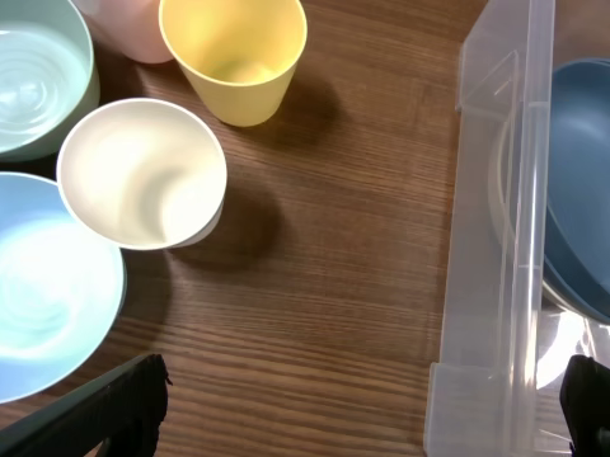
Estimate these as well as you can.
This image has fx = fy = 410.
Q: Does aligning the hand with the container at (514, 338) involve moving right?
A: Yes.
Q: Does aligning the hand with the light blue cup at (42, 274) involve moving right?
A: No.
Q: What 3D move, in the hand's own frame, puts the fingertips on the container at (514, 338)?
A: Right 6.5 cm, down 4.9 cm, forward 6.9 cm.
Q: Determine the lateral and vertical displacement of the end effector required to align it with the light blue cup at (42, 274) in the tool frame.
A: Left 20.1 cm, down 6.5 cm.
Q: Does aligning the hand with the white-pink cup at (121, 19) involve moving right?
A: No.
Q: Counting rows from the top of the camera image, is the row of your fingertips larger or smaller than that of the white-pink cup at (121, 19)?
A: Larger.
